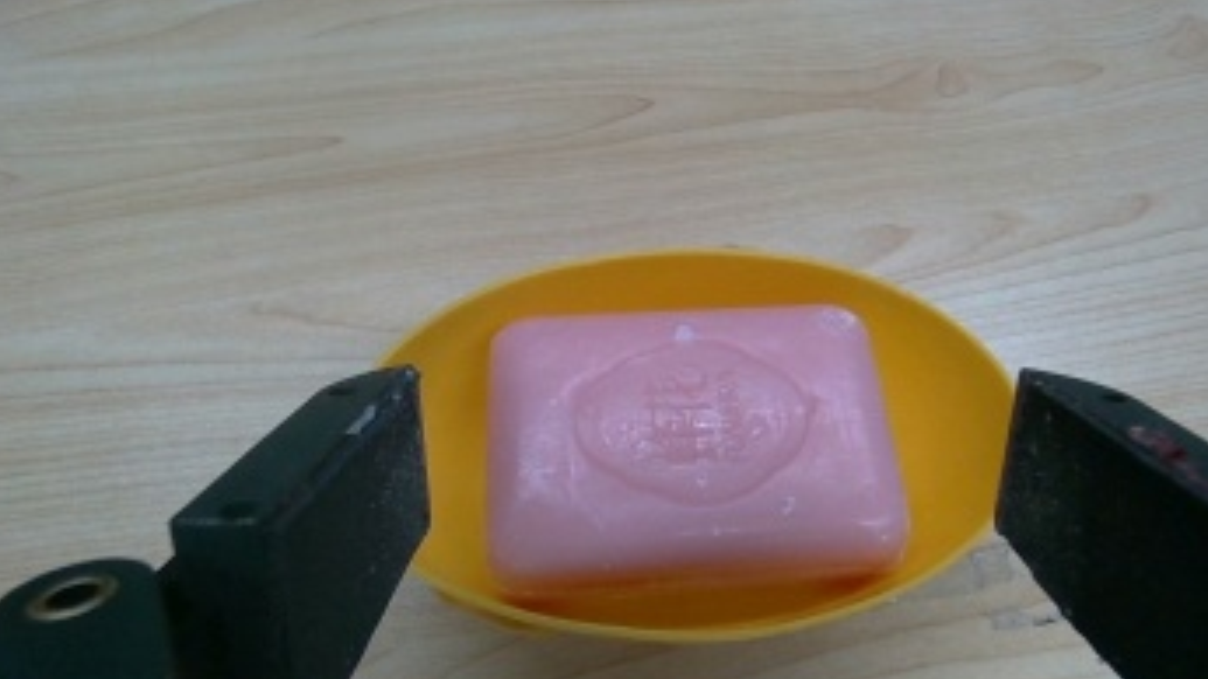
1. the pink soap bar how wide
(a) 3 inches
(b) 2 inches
(b) 2 inches
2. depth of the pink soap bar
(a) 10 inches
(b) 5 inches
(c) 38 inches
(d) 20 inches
(b) 5 inches
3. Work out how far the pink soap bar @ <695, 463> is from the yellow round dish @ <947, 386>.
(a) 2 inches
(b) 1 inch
(a) 2 inches
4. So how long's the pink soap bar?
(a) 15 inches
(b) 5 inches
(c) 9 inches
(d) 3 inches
(d) 3 inches
